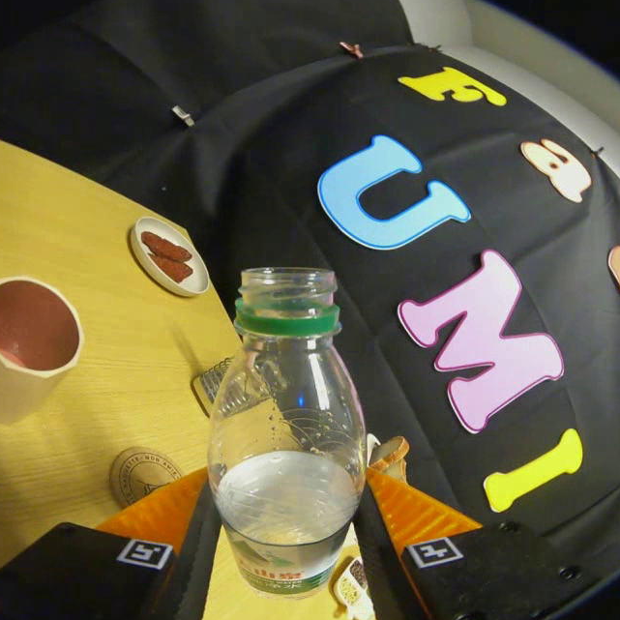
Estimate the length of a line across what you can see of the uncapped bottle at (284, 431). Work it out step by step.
Physical size ≈ 5.3 cm
Endpoints: (209, 431), (364, 431)
Size in the image = 364 − 209 = 155 px
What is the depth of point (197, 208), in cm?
82.6
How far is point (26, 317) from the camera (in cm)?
17.6
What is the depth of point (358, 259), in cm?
66.0
